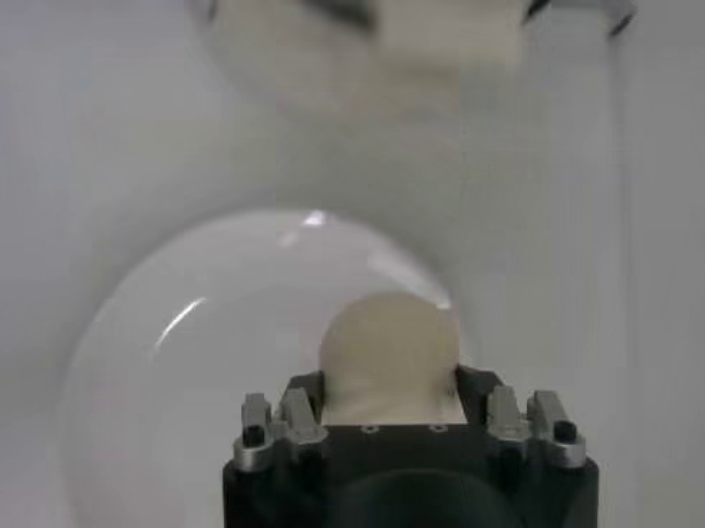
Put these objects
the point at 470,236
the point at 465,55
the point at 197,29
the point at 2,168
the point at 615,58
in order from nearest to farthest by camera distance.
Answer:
the point at 465,55
the point at 2,168
the point at 197,29
the point at 470,236
the point at 615,58

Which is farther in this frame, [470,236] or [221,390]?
[470,236]

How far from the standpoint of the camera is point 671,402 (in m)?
0.484

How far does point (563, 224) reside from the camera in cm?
47.6

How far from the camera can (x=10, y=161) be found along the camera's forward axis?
13.79 inches

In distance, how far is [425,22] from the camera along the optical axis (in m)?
0.225

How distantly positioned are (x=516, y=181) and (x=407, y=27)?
0.920 ft

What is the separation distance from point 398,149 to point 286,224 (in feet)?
0.429

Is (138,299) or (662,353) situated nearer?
(138,299)

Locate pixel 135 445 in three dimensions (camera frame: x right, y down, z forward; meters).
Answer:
(-0.157, 0.131, 0.344)

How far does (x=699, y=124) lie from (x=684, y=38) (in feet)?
0.343

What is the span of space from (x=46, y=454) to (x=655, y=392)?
0.553 m

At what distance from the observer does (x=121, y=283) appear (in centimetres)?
34.7

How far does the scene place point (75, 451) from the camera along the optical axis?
1.070ft

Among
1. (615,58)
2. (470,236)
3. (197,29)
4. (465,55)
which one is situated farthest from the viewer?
(615,58)

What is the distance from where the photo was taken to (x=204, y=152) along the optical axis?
38.7 cm

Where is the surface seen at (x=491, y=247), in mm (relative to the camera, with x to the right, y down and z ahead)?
(134, -16, 450)

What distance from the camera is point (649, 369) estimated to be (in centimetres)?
48.1

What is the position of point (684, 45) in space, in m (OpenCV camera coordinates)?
(0.393, -0.259, 0.544)

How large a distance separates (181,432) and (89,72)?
0.283m

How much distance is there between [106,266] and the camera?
14.13 inches

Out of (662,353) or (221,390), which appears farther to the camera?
(662,353)

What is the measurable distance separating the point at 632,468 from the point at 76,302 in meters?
0.535
